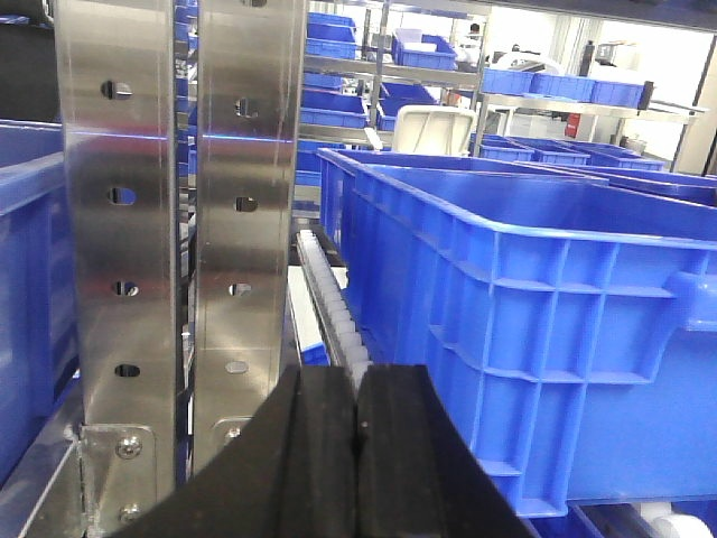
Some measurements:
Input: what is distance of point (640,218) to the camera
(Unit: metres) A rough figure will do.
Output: 0.62
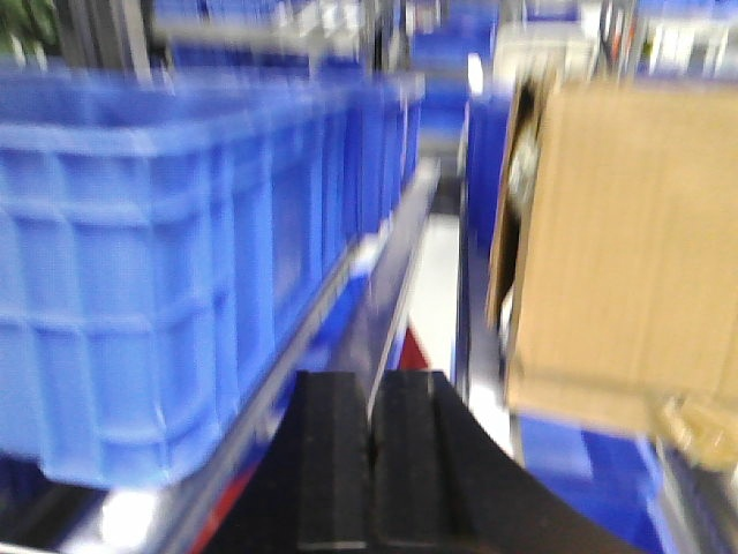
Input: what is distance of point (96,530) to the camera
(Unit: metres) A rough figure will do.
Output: 0.26
